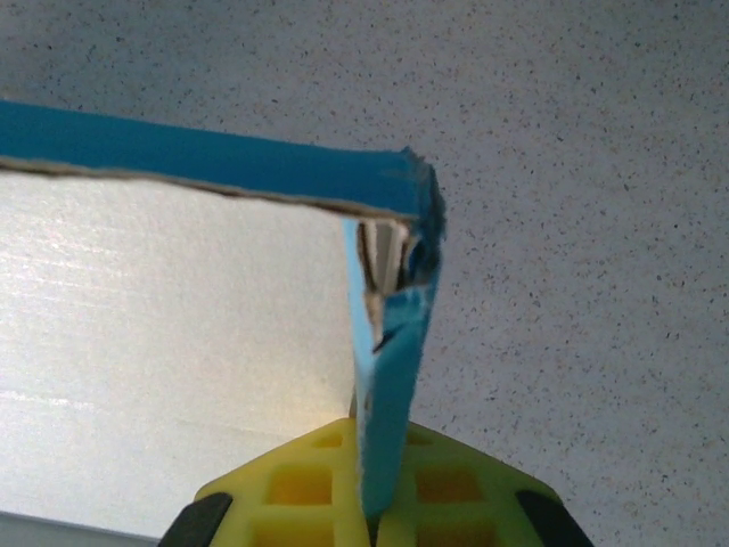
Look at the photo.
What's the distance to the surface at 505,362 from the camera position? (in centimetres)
29.0 centimetres

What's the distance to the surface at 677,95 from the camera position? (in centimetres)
32.4 centimetres

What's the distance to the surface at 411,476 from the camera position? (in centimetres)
6.8 centimetres

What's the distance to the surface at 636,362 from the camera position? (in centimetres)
29.7 centimetres

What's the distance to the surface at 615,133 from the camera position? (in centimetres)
31.6 centimetres

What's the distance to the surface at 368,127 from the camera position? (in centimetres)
30.1 centimetres

